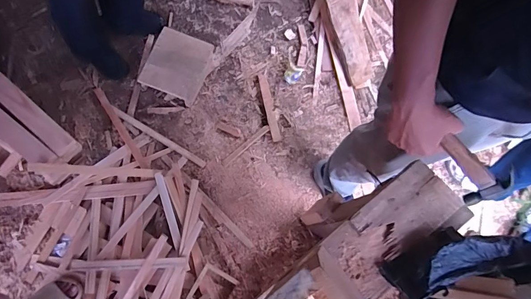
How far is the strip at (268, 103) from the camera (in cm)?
144.1
